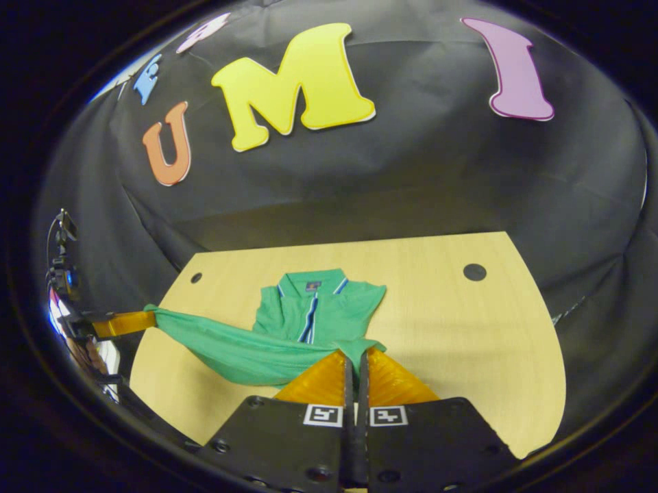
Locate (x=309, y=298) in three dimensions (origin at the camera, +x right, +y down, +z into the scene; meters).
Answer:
(-0.046, 0.131, 0.479)

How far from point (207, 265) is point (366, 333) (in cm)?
66.1

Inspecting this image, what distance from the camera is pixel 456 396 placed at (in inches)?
8.74

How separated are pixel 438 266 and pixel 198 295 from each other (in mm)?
720

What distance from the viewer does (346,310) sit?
1.413 ft

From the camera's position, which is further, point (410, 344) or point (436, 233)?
point (436, 233)

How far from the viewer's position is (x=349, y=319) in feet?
1.345

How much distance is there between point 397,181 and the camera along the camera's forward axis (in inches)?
16.60

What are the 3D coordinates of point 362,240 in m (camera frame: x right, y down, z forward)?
(0.092, -0.019, 0.603)

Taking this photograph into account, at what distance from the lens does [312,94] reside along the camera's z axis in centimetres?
32.4

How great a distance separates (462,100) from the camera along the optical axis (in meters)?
0.245

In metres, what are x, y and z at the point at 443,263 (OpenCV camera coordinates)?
(0.268, 0.046, 0.466)

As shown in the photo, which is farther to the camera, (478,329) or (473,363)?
(478,329)

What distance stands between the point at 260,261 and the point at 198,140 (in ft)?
1.512

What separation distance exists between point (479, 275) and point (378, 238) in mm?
287

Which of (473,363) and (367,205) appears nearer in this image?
(473,363)

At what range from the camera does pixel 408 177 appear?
1.329 ft

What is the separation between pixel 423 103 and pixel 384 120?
84 mm

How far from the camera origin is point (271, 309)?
0.477 meters

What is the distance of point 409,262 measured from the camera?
0.501m

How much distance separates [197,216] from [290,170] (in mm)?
416
